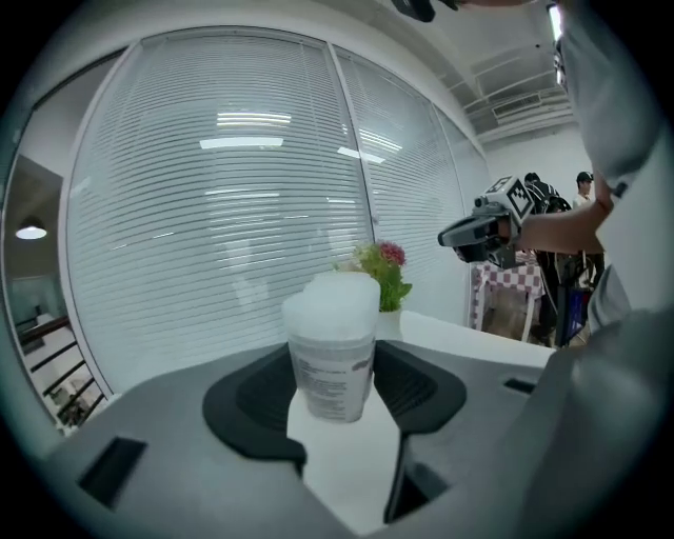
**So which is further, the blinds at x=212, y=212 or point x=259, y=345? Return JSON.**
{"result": "point x=259, y=345"}

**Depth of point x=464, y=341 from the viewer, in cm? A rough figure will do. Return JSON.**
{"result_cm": 40}

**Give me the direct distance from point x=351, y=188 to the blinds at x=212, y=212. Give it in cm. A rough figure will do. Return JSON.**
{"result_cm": 48}

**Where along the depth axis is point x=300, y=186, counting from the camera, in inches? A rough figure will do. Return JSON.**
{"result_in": 19}

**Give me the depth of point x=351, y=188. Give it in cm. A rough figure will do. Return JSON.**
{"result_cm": 57}

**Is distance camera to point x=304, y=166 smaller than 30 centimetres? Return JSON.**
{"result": false}

